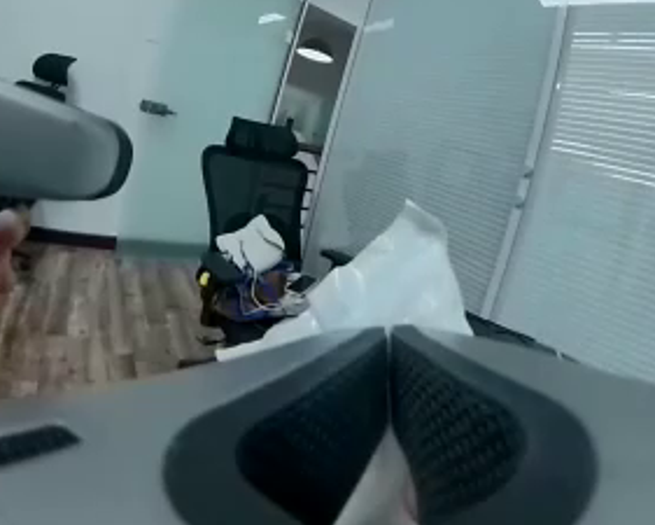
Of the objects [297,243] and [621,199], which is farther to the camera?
[297,243]

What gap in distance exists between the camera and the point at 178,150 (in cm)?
220.8

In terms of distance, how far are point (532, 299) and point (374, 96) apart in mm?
1088

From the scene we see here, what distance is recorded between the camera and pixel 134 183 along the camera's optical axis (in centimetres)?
216.6

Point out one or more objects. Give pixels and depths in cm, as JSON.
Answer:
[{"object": "packet", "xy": [395, 264], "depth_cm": 13.2}]

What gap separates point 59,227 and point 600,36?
2.912m

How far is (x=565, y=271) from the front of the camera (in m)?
0.852

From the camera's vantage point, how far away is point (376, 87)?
1448mm

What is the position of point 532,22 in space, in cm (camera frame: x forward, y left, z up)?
(82.4, -65.8, 74.4)

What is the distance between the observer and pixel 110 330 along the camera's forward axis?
1.672 m

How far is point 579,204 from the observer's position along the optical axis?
2.626 ft

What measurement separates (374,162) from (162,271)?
1621 mm

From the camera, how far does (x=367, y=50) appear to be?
149.0cm

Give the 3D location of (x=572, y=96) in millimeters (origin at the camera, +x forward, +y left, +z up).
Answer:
(770, -697, 436)

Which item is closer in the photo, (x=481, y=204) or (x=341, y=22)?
(x=481, y=204)

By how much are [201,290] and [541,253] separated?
116.9 cm

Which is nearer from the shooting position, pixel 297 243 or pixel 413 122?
pixel 413 122

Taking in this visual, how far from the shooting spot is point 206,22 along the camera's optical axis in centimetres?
191.0
